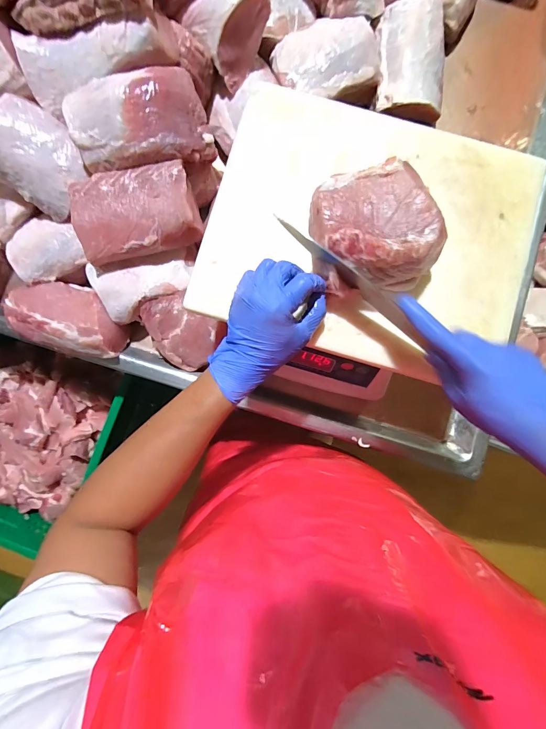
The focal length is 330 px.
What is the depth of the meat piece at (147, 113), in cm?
47.1
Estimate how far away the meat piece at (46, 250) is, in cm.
53.2
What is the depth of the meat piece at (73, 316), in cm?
52.8
